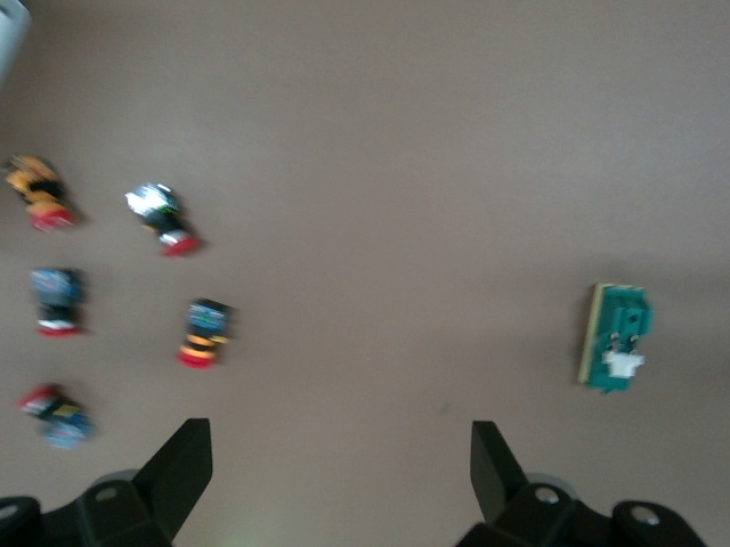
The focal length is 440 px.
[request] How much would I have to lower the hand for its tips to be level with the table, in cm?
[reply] To bring its tips level with the table, the hand must descend 35.9 centimeters.
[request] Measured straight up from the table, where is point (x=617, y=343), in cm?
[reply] Measured up from the table, point (x=617, y=343) is at 4.2 centimeters.
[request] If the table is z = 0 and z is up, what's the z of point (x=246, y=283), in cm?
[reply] Relative to the table, the height of point (x=246, y=283) is 0.0 centimeters.
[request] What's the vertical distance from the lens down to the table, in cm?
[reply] The camera is 51.1 centimeters above the table.
